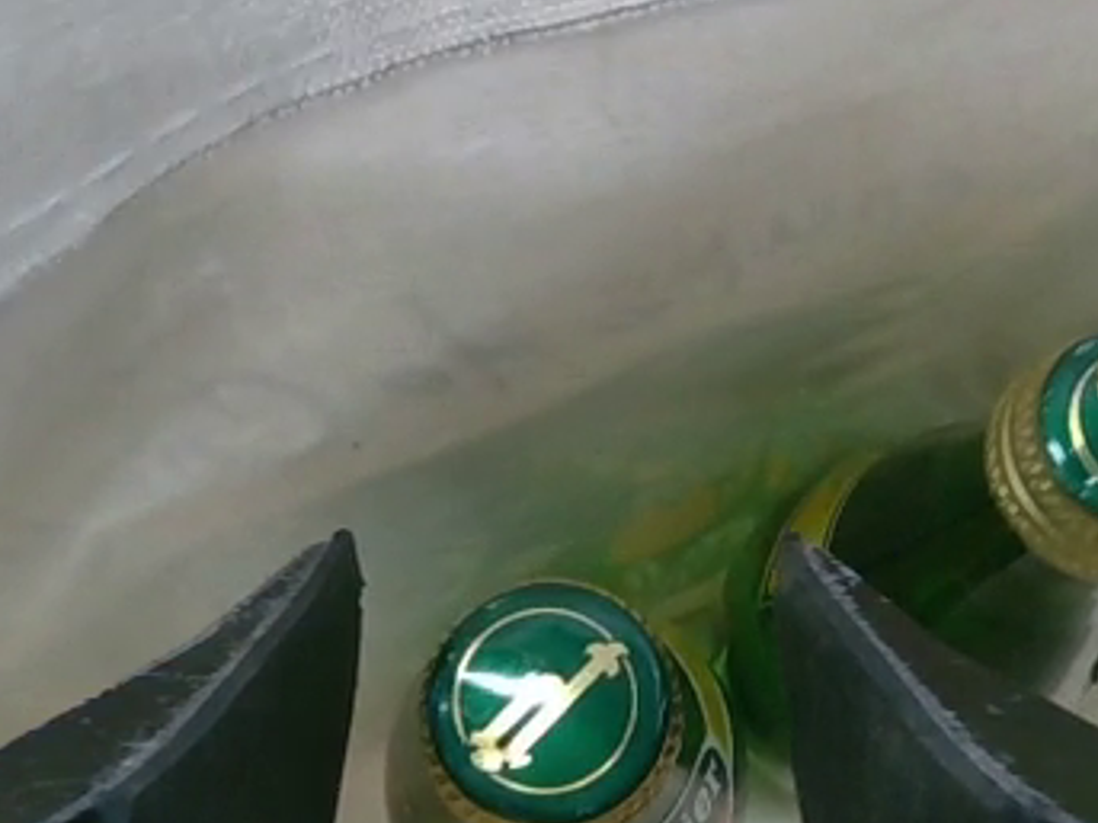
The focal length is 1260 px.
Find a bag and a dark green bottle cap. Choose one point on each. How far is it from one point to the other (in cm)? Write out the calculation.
Bag: pixel (625, 84), depth: about 10.9 cm
Dark green bottle cap: pixel (545, 706), depth: about 12.6 cm
Difference in the image plane: about 5.8 cm
Depth difference = 12.6 - 10.9 = 1.7 cm
Distance = sqrt(difference in the image plane^2 + depth difference^2) = sqrt(5.8^2 + 1.7^2) = 6.0 cm
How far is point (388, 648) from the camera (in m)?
0.240
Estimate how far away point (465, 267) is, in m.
0.126
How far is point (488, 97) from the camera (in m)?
0.103
